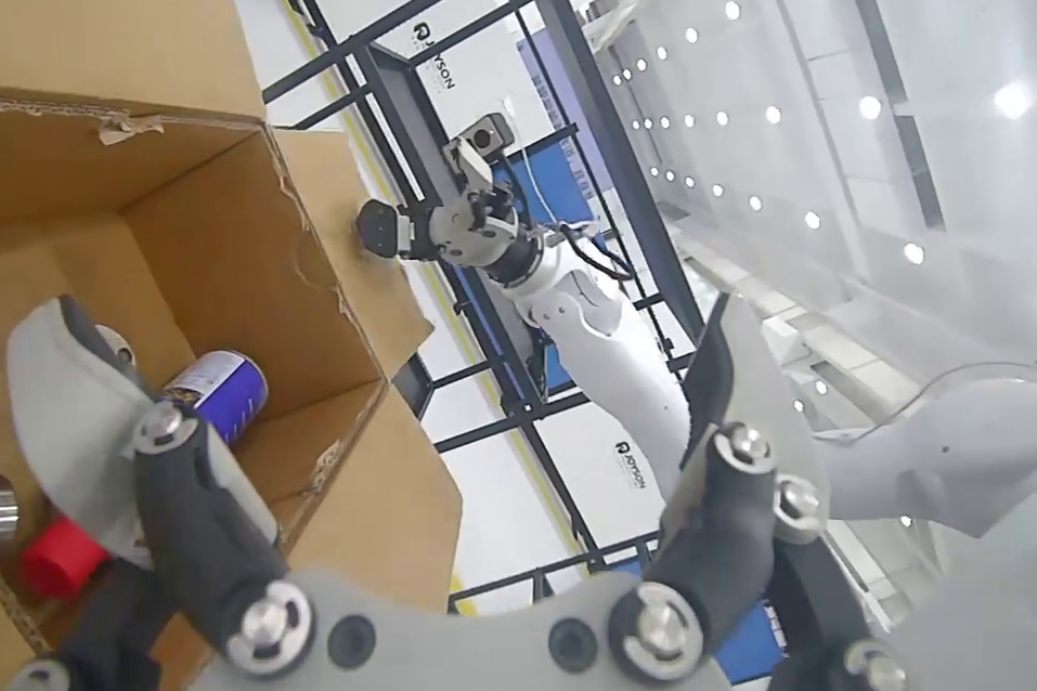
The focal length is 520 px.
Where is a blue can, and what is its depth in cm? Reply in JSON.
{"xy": [223, 385], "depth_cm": 38.1}
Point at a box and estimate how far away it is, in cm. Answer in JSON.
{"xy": [31, 102], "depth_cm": 20.8}
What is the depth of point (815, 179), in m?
5.164
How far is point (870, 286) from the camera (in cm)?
521.5
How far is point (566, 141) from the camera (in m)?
2.941
